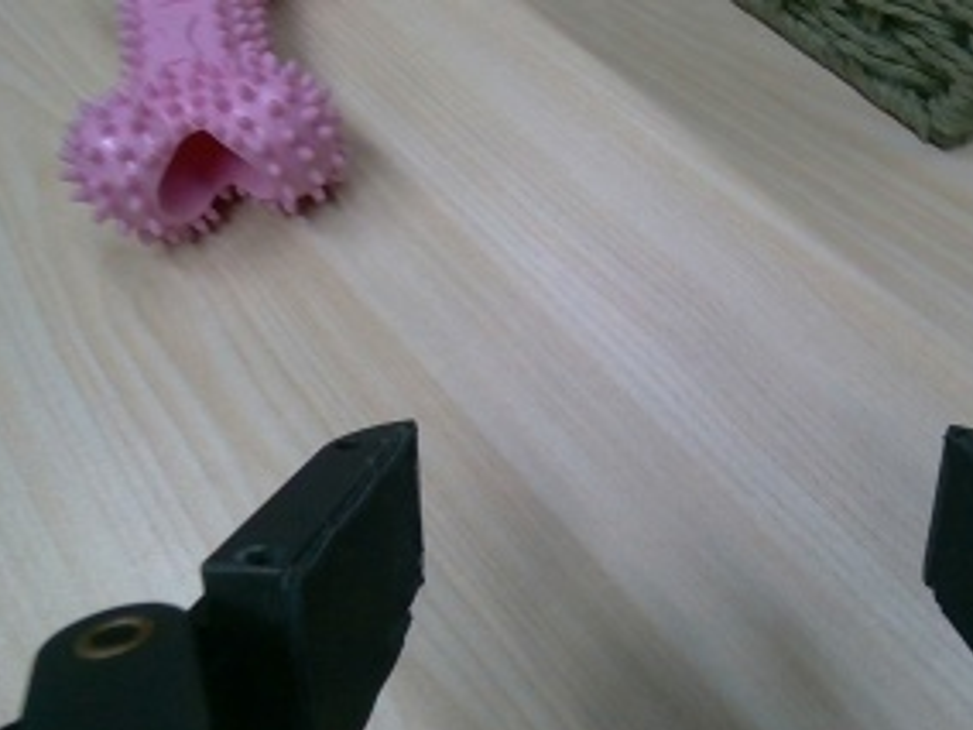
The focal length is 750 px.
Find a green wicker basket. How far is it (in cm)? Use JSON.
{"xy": [947, 59], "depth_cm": 16.3}
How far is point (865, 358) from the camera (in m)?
0.156
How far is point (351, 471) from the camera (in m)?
0.080
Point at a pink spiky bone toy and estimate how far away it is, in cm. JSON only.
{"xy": [210, 128], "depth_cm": 15.4}
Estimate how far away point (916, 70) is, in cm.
17.1
